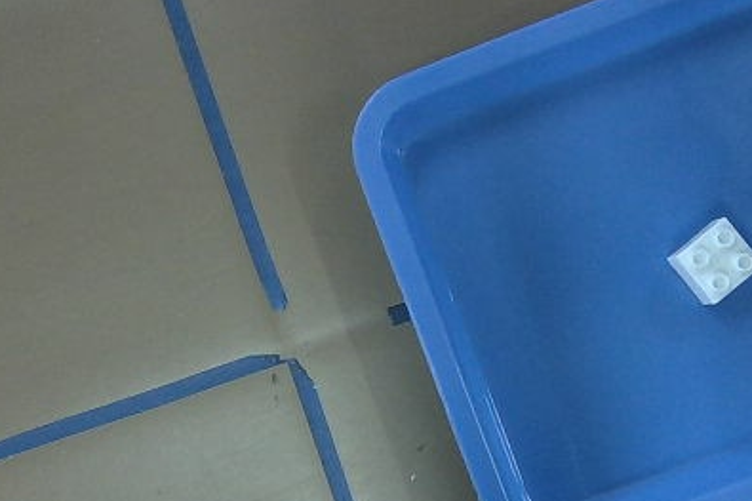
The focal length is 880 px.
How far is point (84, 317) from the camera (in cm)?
48.7
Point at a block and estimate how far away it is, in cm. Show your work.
Location: (716, 258)
Endpoints: (688, 283), (743, 239)
Size in pixels = √((743 − 688)² + (283 − 239)²) = 70 px
Real size ≈ 3.5 cm
Depth = focal length × real size ÷ size in pixels = 880 × 3.5 ÷ 70 = 44.0 cm
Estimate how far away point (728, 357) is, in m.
0.476
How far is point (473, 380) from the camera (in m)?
0.475
